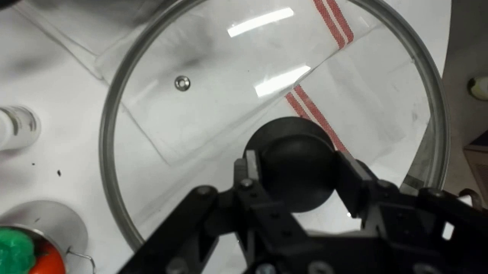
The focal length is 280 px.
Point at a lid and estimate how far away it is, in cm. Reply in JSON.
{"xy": [234, 65], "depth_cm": 32.3}
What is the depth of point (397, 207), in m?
0.103
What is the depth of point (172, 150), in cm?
31.7
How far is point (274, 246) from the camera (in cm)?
8.4
